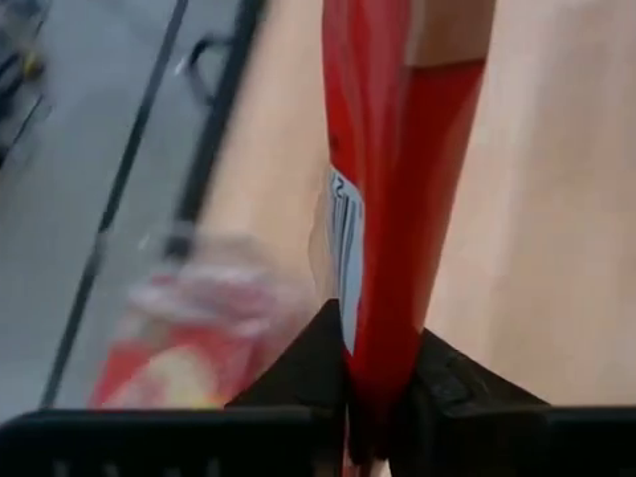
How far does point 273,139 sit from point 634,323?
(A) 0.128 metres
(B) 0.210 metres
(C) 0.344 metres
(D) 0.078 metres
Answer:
C
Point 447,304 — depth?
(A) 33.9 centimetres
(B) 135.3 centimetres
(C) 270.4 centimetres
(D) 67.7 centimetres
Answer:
A
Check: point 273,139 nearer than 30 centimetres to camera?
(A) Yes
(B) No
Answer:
B
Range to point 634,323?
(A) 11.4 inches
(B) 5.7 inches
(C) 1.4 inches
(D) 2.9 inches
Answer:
A
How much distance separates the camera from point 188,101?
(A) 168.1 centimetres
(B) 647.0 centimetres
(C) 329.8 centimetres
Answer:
A
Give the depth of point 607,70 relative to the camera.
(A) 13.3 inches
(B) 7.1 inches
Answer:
A
